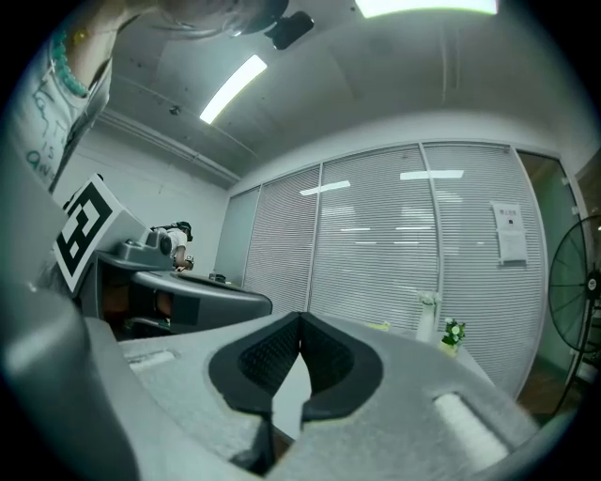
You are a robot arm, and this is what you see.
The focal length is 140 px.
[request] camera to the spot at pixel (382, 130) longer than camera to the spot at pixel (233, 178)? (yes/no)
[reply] No
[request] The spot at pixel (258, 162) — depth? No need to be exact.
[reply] 2.6 meters
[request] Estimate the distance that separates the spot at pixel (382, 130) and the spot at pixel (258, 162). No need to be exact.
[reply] 2.3 meters
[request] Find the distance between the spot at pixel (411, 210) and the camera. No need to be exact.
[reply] 1.0 meters
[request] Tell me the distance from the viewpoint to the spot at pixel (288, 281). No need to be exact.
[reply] 1.6 meters
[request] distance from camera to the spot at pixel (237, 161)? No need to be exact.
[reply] 3.0 meters
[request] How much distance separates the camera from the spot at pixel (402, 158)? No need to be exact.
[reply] 1.1 meters
